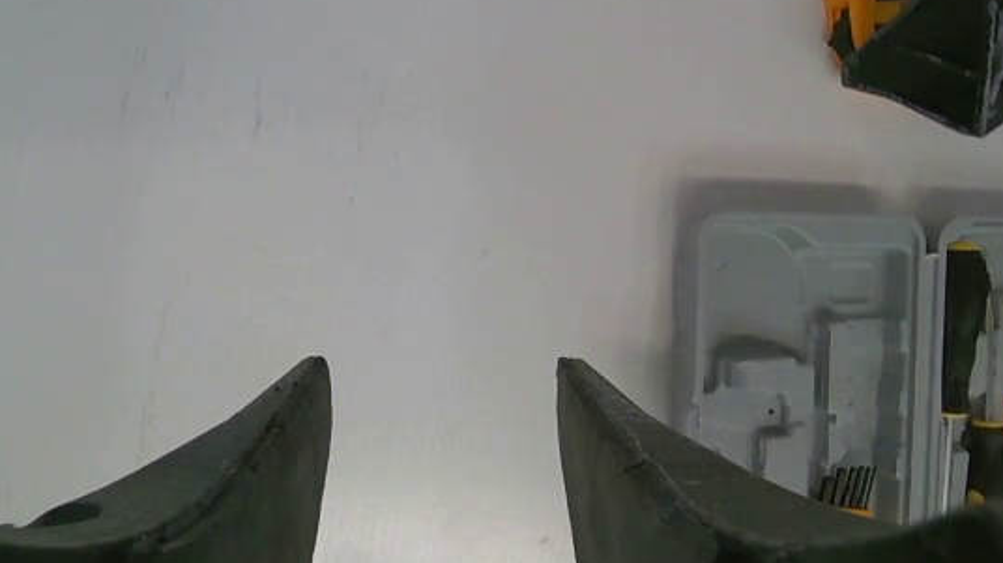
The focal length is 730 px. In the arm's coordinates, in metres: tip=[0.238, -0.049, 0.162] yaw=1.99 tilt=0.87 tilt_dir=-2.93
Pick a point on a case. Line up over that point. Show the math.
Case: pixel (811, 313)
Where the gripper would land: (358, 321)
Error right in the image ≈ 0.213 m
Error up in the image ≈ -0.002 m
Image right, in the arm's axes = (cos(yaw), sin(yaw)) = (cos(1.99), sin(1.99)) = (-0.407, 0.913)
Image up, in the arm's axes = (-sin(yaw), cos(yaw)) = (-0.913, -0.407)
Move = error right × image right + error up × image up = 0.213 × (-0.407, 0.913) + (-0.002) × (-0.913, -0.407) = (-0.085, 0.195) m
Target = tip + move = (0.238, -0.049) + (-0.085, 0.195) = (0.153, 0.146) m
Distance to move = √((-0.085)² + 0.195²) = 0.213 m
Lined up before the move (within 0.02 m)? 0.213 ≥ 0.02, so no
